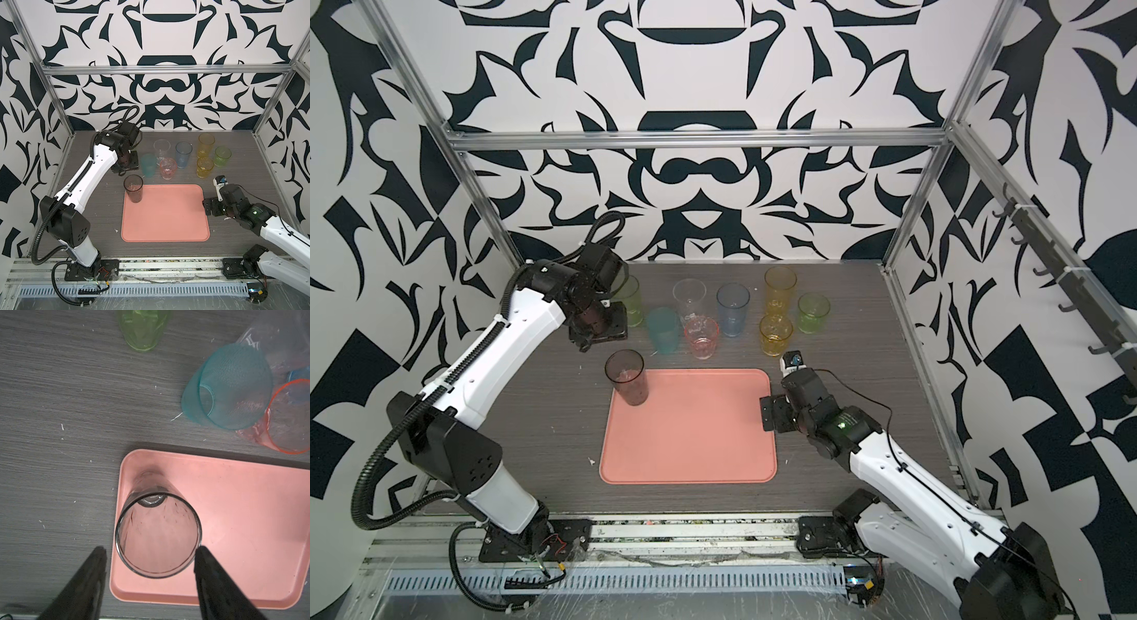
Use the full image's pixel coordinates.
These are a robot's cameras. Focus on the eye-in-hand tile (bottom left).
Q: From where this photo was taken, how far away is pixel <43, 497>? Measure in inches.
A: Roughly 11.4in.
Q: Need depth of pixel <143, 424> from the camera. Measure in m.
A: About 0.284m from the camera.
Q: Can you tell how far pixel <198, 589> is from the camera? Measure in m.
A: Maybe 0.091m.
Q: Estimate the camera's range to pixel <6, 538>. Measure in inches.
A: 11.7in or so.
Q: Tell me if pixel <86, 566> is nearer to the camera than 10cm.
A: yes
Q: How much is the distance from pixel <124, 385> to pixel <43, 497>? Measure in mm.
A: My estimate is 223mm.
